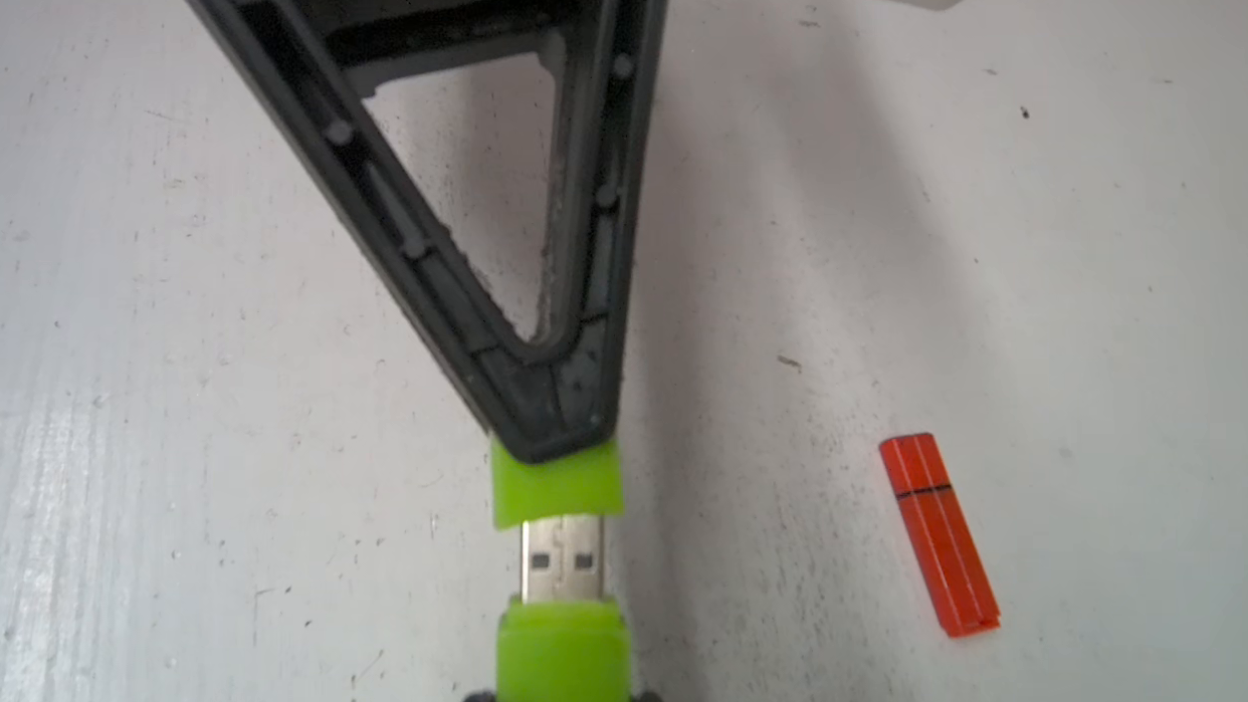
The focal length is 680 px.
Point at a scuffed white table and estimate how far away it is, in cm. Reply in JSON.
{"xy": [19, 376], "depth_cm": 16.6}
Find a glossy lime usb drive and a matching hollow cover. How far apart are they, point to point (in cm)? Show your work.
Glossy lime usb drive: pixel (561, 685), depth ≈ 8.9 cm
Matching hollow cover: pixel (555, 491), depth ≈ 9.4 cm
Gap across the image ≈ 2.3 cm
Depth gap = 9.4 - 8.9 = 0.5 cm
Straight-line distance = sqrt(gap across the image^2 + depth gap^2) = sqrt(2.3^2 + 0.5^2) = 2.4 cm
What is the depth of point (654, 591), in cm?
18.3
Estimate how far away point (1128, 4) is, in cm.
37.5
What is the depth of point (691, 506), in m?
0.195
